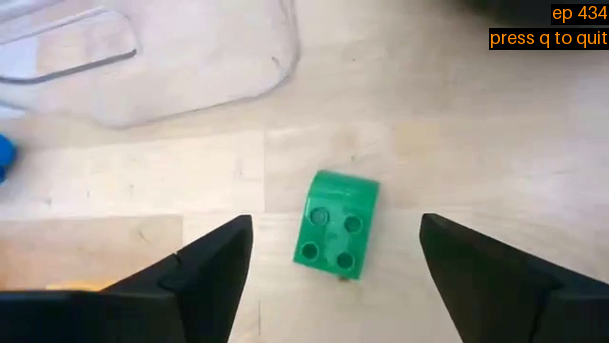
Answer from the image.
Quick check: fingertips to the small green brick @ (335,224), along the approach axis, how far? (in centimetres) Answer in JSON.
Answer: {"answer_cm": 3.5}
